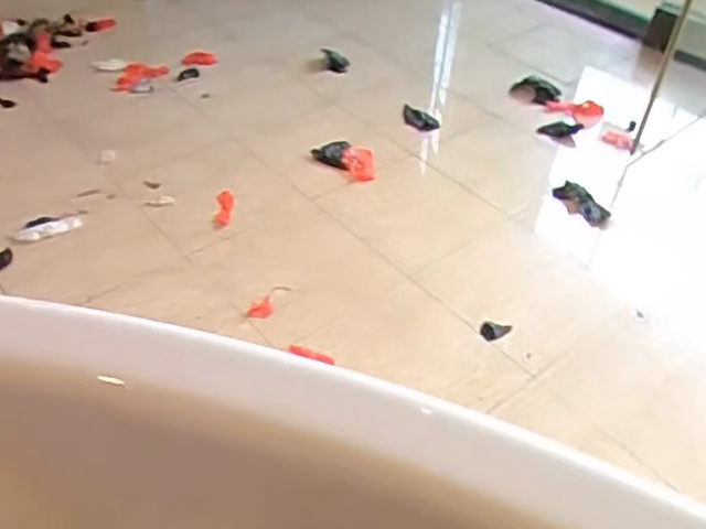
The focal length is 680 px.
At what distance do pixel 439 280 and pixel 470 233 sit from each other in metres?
0.156

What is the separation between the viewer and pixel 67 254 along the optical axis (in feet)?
4.303

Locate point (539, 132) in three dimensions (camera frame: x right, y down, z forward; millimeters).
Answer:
(461, -325, 1664)

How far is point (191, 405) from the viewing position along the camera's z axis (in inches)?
14.32

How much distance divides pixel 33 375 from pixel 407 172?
1.200 meters

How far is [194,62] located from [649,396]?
131.1 centimetres

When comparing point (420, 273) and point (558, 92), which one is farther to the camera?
point (558, 92)

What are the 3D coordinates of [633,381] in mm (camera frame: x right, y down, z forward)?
(439, 184, 1058)

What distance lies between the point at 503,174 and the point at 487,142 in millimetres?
148

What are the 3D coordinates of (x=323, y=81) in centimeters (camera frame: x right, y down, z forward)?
(-7.8, -48.7, 179.3)

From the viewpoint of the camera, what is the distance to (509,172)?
4.840 ft

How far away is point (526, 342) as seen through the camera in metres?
1.143

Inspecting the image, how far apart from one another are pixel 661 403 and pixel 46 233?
3.721 ft

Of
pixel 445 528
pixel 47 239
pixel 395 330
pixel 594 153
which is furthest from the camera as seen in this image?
pixel 594 153

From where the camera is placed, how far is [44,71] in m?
1.721

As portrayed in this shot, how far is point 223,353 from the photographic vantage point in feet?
1.223

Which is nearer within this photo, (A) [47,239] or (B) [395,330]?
(B) [395,330]

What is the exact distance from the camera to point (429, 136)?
1570mm

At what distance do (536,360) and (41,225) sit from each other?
950 mm

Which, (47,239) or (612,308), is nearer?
(612,308)

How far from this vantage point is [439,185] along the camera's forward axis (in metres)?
1.470

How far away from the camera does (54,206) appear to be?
141.1 centimetres

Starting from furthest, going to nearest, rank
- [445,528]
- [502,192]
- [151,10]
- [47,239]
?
[151,10] > [502,192] > [47,239] > [445,528]
